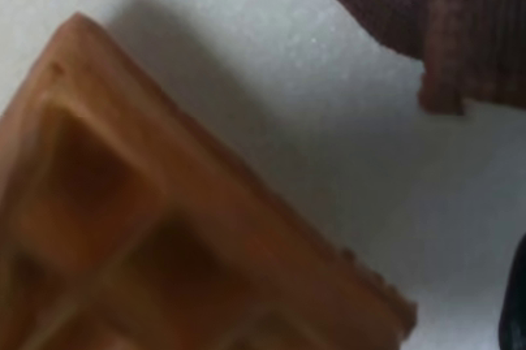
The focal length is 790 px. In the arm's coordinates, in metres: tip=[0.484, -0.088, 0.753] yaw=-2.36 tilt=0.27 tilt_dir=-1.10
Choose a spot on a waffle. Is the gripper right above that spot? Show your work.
Waffle: at (136, 264)
Spot straight below the gripper: (190, 293)
Offset right in the picture ≈ -0.008 m
Offset up in the picture ≈ 0.006 m
Picture right, in the arm's axes = (cos(yaw), sin(yaw)) = (cos(-2.36), sin(-2.36)) = (-0.710, -0.704)
Picture up, in the arm's axes = (-sin(yaw), cos(yaw)) = (0.704, -0.710)
Move = offset right × picture right + offset up × picture up = -0.008 × (-0.710, -0.704) + 0.006 × (0.704, -0.710) = (0.010, 0.001) m
Target = tip + move = (0.484, -0.088) + (0.010, 0.001) = (0.494, -0.087) m
Distance to move = √(0.010² + 0.001²) = 0.010 m
Lined up (within 0.02 m)? 0.010 < 0.02, so yes
